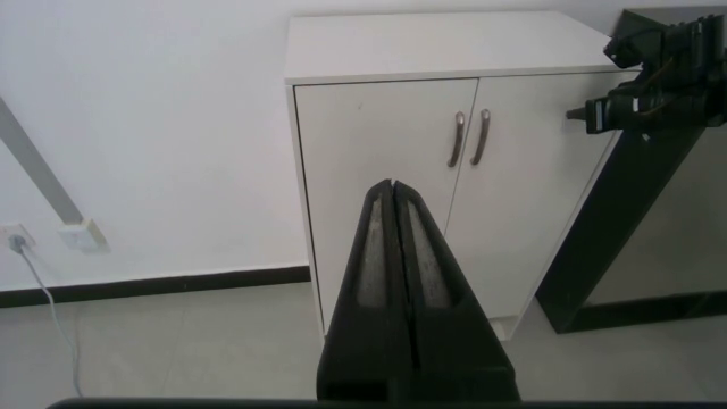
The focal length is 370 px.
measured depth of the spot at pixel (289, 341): 100.5cm
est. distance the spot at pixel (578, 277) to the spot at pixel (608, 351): 28.0cm
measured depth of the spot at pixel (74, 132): 74.8cm
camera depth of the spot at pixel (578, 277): 90.5cm
